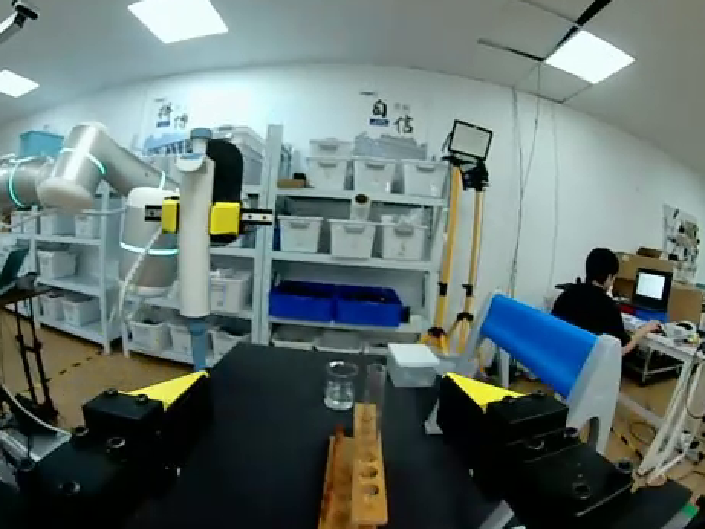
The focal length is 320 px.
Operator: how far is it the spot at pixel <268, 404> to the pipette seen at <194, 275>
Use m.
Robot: 0.46
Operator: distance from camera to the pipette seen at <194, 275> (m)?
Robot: 0.21
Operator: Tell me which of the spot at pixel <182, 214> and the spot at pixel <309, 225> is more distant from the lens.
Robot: spot at pixel <309, 225>
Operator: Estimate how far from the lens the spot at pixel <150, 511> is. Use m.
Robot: 0.25
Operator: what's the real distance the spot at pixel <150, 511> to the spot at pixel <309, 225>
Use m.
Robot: 1.87
